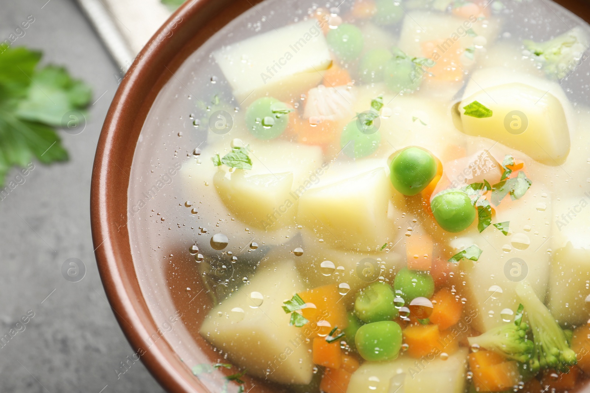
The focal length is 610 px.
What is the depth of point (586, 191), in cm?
11.1
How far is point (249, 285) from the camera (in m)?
0.112
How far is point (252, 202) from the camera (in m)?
0.112
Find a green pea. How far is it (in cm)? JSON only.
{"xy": [379, 340], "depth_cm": 10.7}
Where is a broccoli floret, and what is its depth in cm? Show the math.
Pixel: (545, 334)
Opposite edges: (522, 281), (562, 372)
Span in pixels = √((562 − 522)² + (372 − 281)²) = 99 px
Physical span ≈ 1.7 cm
Depth = focal length × physical span ÷ span in pixels = 610 × 1.7 ÷ 99 = 10.5 cm
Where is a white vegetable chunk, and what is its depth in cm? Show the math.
Pixel: (263, 327)
Opposite edges: (252, 278), (280, 382)
Span in pixels = √((280 − 252)² + (382 − 278)²) = 108 px
Physical span ≈ 1.9 cm
Depth = focal length × physical span ÷ span in pixels = 610 × 1.9 ÷ 108 = 10.7 cm
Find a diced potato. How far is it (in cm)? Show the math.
Pixel: (506, 258)
Opposite edges: (473, 326), (542, 185)
Span in pixels = √((542 − 473)² + (326 − 185)²) = 157 px
Physical span ≈ 2.8 cm
Depth = focal length × physical span ÷ span in pixels = 610 × 2.8 ÷ 157 = 10.9 cm
